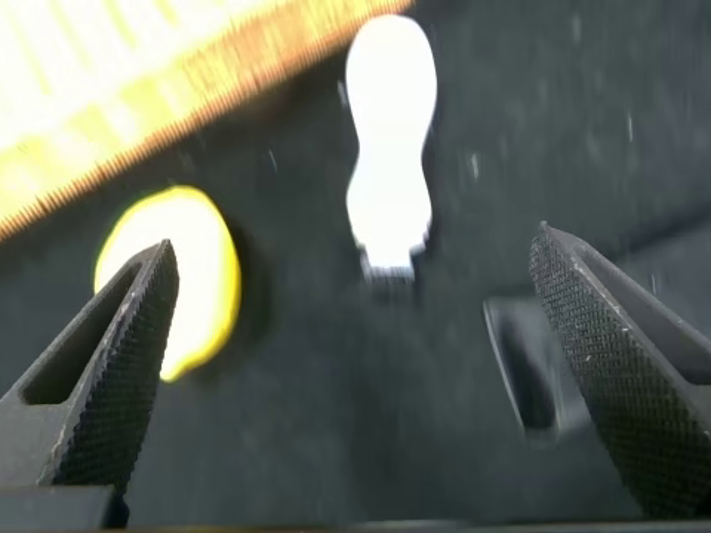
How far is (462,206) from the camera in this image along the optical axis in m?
0.289

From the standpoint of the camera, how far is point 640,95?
0.314 metres

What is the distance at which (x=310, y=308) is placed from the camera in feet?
0.879

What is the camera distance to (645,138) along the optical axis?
1.011 feet

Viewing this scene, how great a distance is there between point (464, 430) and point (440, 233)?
110 millimetres

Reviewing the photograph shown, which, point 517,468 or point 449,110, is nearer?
point 517,468

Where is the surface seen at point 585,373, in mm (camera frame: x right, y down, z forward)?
(47, 22, 103)

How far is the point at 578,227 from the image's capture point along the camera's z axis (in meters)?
0.292

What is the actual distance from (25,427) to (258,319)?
197 millimetres

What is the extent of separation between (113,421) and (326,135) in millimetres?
237

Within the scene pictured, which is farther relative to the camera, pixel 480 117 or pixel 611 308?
pixel 480 117

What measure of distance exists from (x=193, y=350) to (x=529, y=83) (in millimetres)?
258

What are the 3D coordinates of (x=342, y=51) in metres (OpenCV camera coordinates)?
(-0.008, -0.138, 0.305)

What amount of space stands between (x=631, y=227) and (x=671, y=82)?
0.104 m

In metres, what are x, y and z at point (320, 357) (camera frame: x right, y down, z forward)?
(-0.020, 0.050, 0.263)

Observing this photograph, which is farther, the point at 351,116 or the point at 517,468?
the point at 351,116

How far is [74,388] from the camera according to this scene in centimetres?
7.9

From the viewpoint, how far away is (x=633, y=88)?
12.40 inches

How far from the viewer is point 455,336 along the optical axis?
0.892 feet

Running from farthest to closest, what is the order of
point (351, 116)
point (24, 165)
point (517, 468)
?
point (351, 116), point (517, 468), point (24, 165)

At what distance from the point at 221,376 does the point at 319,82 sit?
18.8 cm

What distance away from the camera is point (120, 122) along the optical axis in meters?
0.242

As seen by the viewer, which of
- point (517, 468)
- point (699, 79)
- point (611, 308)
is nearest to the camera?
point (611, 308)
